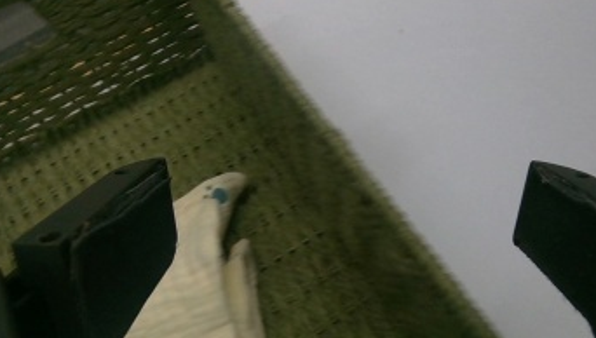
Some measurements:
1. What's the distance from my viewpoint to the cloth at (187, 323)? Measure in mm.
approx. 209 millimeters
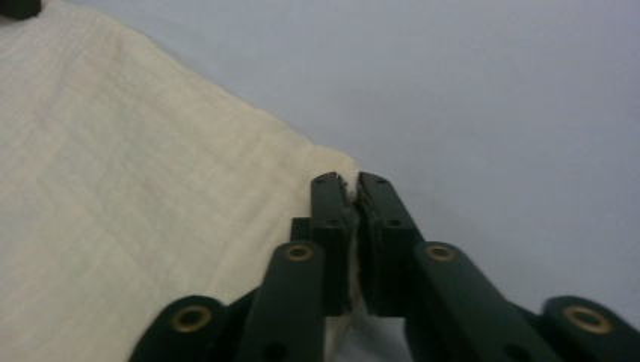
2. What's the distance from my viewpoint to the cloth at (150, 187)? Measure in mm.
approx. 119 millimeters
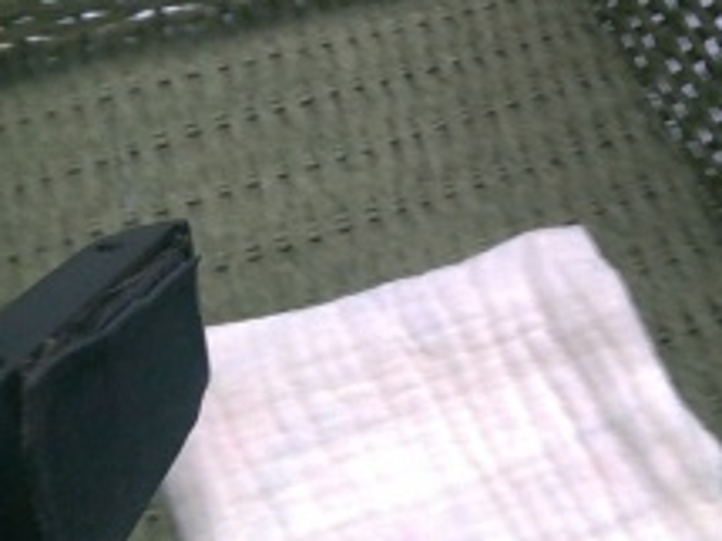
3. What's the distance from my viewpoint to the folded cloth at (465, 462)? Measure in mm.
approx. 193 millimeters
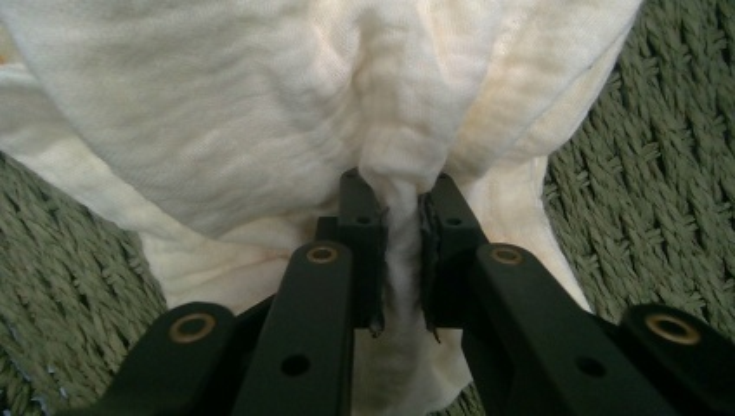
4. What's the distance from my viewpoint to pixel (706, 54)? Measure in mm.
approx. 107 millimeters
